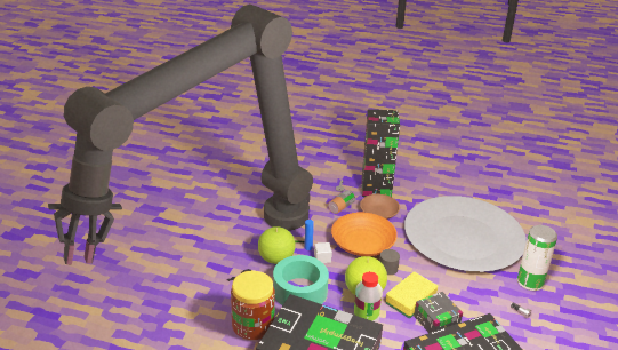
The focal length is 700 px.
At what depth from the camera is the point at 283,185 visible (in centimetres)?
150.8

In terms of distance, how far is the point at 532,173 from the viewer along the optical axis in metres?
1.80

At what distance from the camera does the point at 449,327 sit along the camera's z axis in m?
1.30

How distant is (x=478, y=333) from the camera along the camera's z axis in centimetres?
129.1

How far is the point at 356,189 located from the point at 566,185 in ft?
1.71

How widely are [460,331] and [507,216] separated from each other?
0.41m

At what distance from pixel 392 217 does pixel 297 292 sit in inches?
14.77

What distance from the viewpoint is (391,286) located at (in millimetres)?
1438

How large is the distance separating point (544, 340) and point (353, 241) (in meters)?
0.43

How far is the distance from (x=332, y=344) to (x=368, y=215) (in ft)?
1.38

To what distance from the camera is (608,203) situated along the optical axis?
5.586ft

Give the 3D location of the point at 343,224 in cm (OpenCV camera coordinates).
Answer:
(7.7, 11.1, 156.9)

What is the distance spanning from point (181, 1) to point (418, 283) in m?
1.76

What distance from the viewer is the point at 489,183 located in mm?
1754

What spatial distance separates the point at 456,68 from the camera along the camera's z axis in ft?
7.54

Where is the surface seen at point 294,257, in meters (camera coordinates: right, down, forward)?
(-0.030, 0.169, 1.427)

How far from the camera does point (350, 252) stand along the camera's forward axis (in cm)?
148.1

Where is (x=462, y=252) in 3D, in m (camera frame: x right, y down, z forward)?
(0.330, 0.166, 1.528)
